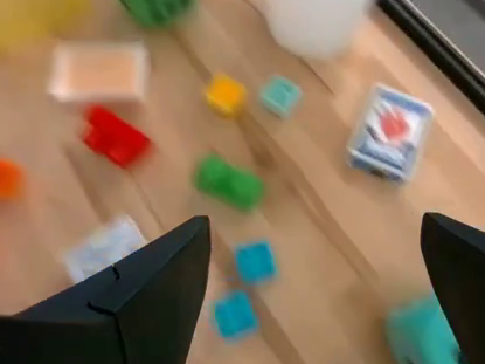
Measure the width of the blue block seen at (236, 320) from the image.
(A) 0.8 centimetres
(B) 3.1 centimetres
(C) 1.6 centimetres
B
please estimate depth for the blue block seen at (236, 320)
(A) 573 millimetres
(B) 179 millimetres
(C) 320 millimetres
C
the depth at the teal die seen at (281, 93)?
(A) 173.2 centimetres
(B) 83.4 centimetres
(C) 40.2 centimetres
C
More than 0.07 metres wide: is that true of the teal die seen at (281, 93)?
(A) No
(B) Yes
A
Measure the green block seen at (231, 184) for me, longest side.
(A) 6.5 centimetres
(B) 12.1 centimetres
A
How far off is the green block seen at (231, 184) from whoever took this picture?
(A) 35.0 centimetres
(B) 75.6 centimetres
A
